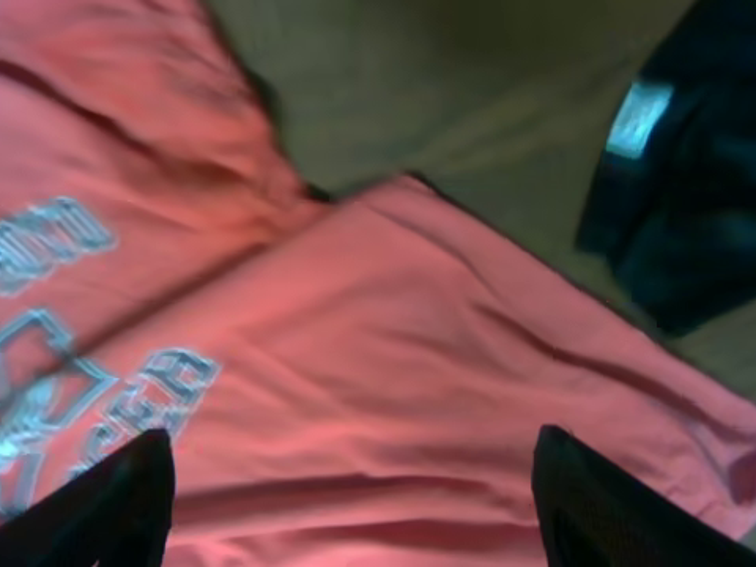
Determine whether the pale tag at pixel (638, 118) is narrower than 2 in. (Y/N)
Y
